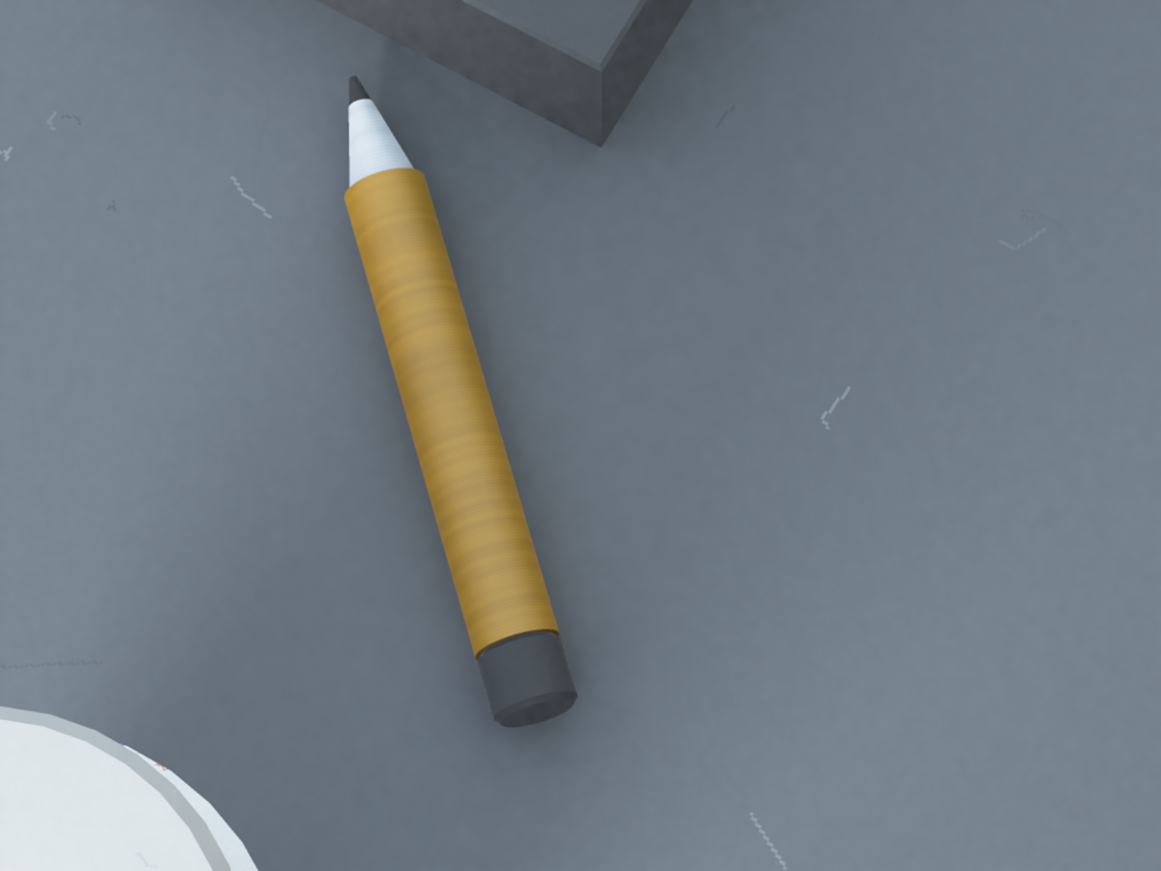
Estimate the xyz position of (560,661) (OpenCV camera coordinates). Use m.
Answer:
(-0.003, 0.036, 0.530)

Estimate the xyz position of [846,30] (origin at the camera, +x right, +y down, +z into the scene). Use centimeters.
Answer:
(4.7, -7.1, 57.9)

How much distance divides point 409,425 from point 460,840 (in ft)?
0.227

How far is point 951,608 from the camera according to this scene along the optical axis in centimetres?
54.4

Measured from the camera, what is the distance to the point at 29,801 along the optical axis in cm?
38.2

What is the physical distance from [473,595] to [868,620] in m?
0.066

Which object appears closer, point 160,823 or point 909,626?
point 160,823

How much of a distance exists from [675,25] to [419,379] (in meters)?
0.083

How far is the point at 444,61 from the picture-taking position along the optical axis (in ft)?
1.884

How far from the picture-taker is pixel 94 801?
15.04 inches

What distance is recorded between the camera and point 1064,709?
538 mm

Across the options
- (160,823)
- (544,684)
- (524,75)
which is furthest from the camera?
(524,75)

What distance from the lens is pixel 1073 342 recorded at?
1.837ft

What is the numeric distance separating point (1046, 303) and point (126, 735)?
0.560 ft

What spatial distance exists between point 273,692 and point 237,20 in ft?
0.401

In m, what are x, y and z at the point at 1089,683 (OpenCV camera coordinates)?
(0.083, 0.041, 0.540)

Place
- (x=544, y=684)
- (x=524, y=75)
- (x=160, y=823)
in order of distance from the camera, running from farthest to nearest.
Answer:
(x=524, y=75) > (x=544, y=684) > (x=160, y=823)

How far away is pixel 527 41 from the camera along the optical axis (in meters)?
0.548

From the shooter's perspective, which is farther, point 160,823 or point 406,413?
point 406,413

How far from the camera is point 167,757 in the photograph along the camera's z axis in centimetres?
53.6

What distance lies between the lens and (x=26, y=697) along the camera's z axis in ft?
1.770

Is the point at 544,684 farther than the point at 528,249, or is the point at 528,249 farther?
the point at 528,249

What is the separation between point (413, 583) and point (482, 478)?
23 millimetres
